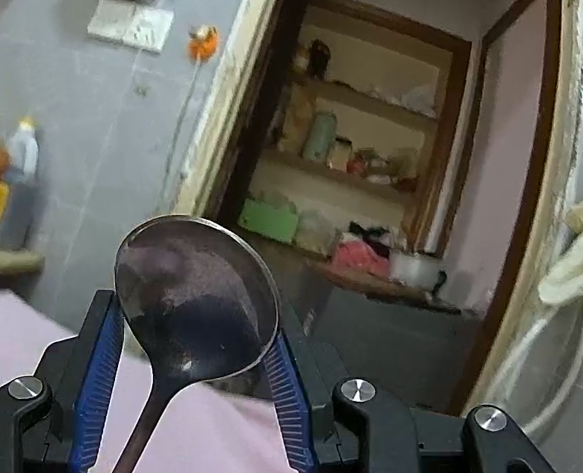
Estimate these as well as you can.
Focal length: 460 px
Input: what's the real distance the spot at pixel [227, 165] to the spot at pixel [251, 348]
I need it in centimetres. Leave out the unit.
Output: 91.7
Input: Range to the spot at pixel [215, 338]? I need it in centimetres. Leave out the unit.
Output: 10.1
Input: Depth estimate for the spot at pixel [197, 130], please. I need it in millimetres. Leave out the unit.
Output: 811
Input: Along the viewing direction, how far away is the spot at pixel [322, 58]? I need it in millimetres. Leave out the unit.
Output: 2082
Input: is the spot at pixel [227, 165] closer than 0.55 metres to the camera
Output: no
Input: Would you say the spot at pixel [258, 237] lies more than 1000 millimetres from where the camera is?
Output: yes
